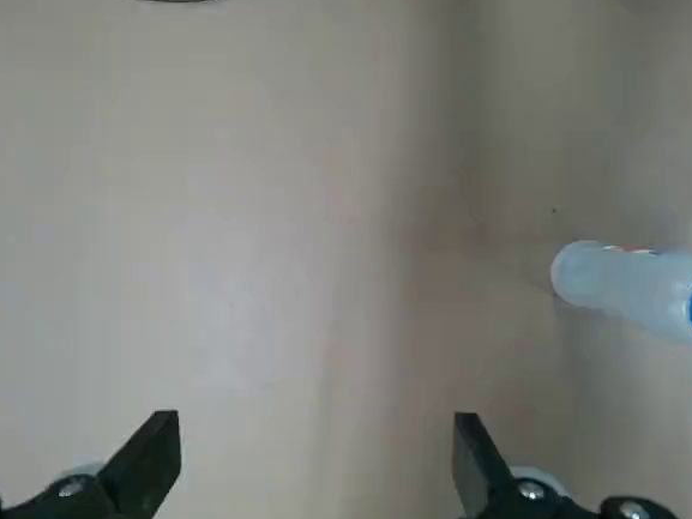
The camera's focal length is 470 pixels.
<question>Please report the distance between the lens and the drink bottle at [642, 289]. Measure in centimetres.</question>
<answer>44.4cm</answer>
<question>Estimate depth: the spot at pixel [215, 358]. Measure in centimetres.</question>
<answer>61.4cm</answer>
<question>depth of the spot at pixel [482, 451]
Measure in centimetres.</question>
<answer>11.4cm</answer>
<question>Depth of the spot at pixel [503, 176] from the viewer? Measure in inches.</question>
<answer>24.0in</answer>
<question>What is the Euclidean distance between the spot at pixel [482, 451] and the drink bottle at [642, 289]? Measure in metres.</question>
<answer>0.415m</answer>
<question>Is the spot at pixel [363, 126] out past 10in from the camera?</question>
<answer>Yes</answer>
